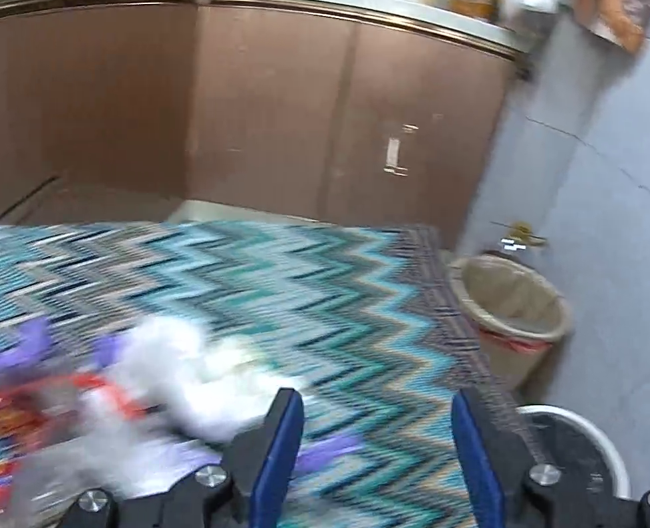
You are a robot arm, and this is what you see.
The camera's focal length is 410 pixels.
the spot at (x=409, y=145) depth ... 113.2 cm
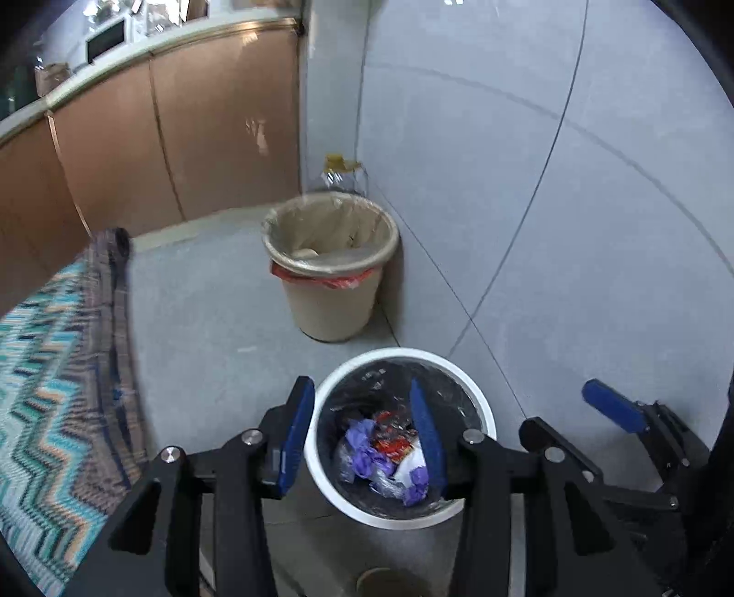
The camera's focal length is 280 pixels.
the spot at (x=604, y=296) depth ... 18.5 cm
